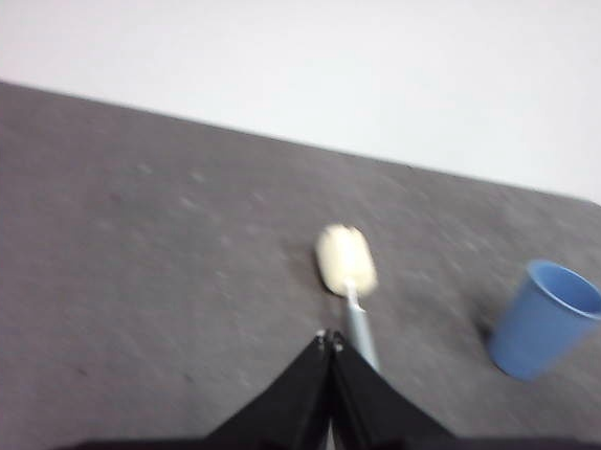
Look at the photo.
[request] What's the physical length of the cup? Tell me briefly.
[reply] 121 mm end to end.
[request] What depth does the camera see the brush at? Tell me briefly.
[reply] Depth: 483 mm.
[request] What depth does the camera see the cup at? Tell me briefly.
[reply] Looks like 442 mm.
